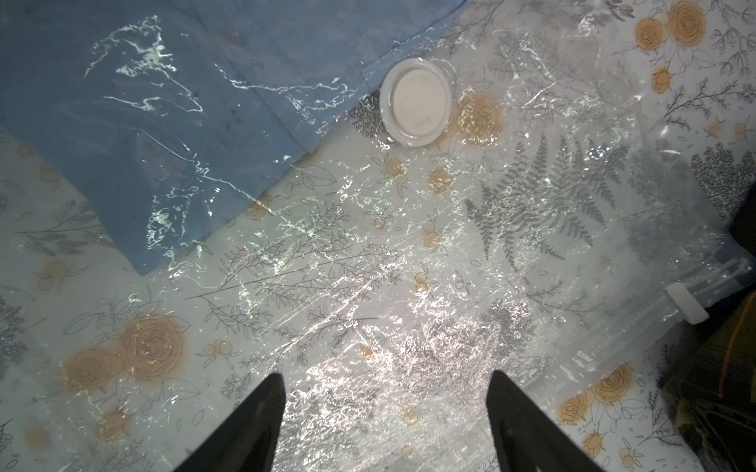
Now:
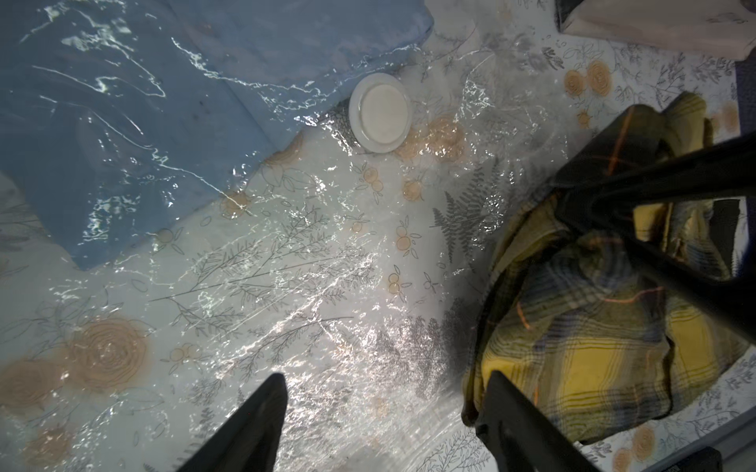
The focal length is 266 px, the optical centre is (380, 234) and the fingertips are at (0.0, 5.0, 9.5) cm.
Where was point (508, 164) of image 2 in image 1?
[558, 143]
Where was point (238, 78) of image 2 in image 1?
[266, 85]
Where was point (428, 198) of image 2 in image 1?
[459, 188]
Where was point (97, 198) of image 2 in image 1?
[151, 211]
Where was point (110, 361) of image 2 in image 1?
[155, 353]
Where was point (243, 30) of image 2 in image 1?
[268, 32]
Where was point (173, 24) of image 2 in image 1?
[204, 38]
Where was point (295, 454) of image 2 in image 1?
[333, 457]
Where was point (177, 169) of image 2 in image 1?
[216, 180]
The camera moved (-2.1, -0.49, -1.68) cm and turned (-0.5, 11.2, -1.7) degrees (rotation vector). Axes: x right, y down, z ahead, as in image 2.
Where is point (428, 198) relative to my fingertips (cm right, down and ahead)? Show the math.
Same point in image 1: (459, 188)
Lens distortion: small
With the camera's turn undone = (459, 188) rotated by (0.5, -11.2, 1.7) degrees = (406, 189)
Shift in x = 406 − 428 = -22 px
Pixels from centre = 406 − 380 = 26 px
Depth = (focal length × move right − pixels from centre × move ahead) / shift = (266 × (-2.1) − 26 × (-1.68)) / (-22) = (-558.6 − (-43.68)) / (-22) = -514.92 / (-22) = 23.4 cm
Right of the camera ≈ 4.2 cm
Down from the camera ≈ -3.0 cm
From the fingertips = (right, down, depth) − fingertips = (4.2, -3.0, 23.4) − (0.0, 5.0, 9.5) = (4.2, -8.0, 13.9) cm
Would closing now pinch that exact spot? no
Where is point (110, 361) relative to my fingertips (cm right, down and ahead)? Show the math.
Same point in image 1: (155, 353)
Lens distortion: small
With the camera's turn undone = (155, 353) rotated by (0.5, -11.2, 1.7) degrees = (43, 368)
Shift in x = 43 − 110 = -67 px
Pixels from centre = 43 − 380 = -337 px
Depth = (focal length × move right − pixels from centre × move ahead) / shift = (266 × (-2.1) − (-337) × (-1.68)) / (-67) = (-558.6 − 566.16) / (-67) = -1124.76 / (-67) = 16.8 cm
Right of the camera ≈ -17.2 cm
Down from the camera ≈ 7.5 cm
From the fingertips = (right, down, depth) − fingertips = (-17.2, 7.5, 16.8) − (0.0, 5.0, 9.5) = (-17.2, 2.5, 7.3) cm
Would closing now pinch that exact spot? no
